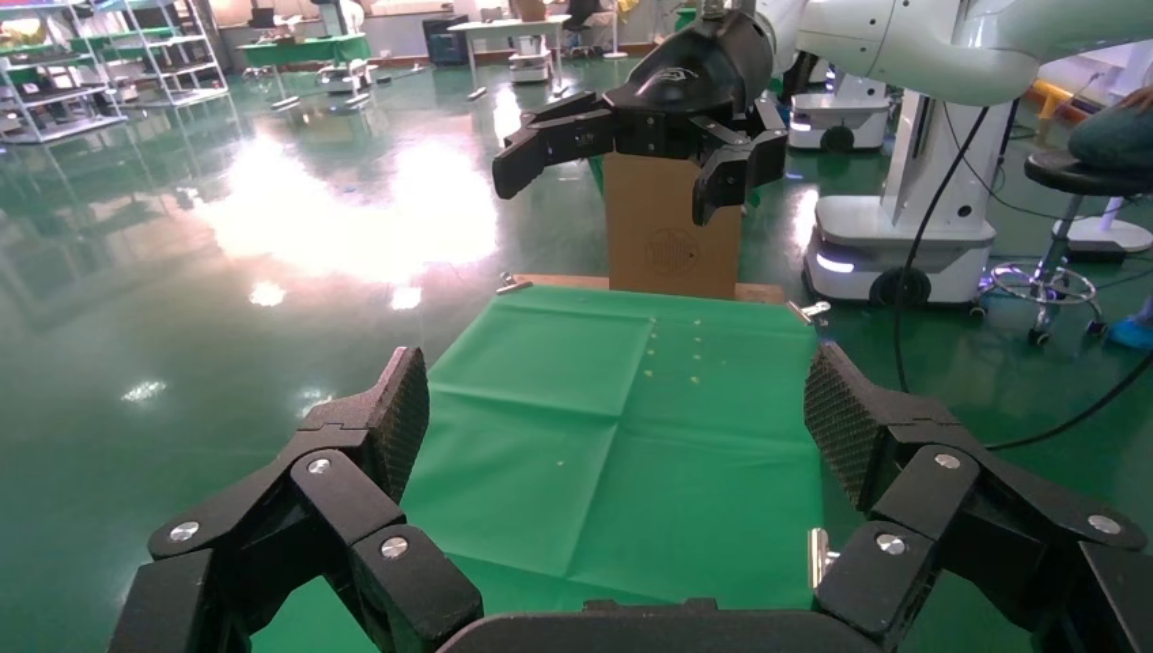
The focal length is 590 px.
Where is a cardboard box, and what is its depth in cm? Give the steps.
Position in the image: (675, 257)
Edge pixels: (607, 220), (740, 231)
Span in the image = sqrt((740 - 607)^2 + (231 - 220)^2) = 133 px
Real span ≈ 39.0 cm
Depth = focal length * real span / span in the image = 590 * 39.0 / 133 = 173.0 cm
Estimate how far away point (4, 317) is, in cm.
241.0
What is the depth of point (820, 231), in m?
2.230
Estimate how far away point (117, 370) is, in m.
2.114
